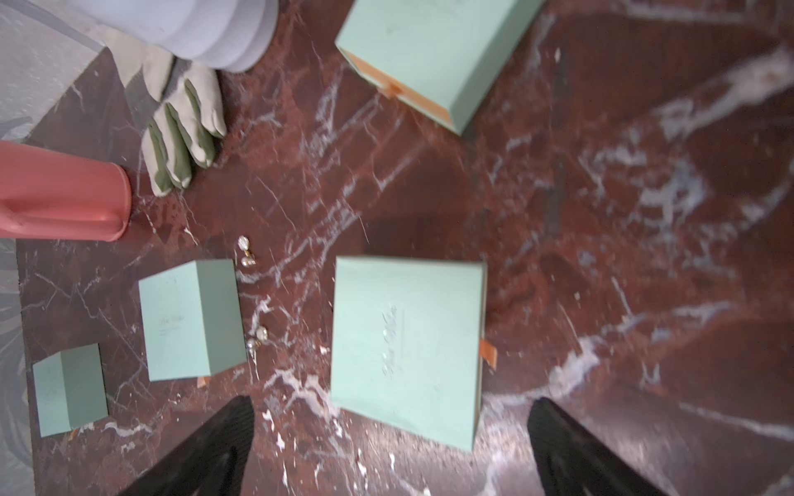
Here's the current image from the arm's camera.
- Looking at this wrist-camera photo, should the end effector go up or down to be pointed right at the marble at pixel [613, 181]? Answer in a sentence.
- To be aimed dead at the marble at pixel [613, 181], I should move in my camera view up.
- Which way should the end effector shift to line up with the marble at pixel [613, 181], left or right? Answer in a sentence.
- Aligning the TCP with the marble at pixel [613, 181] requires a shift to the right.
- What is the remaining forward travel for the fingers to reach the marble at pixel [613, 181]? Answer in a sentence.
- Only counting the approach direction, the marble at pixel [613, 181] is forward of the fingertip plane by 8.9cm.
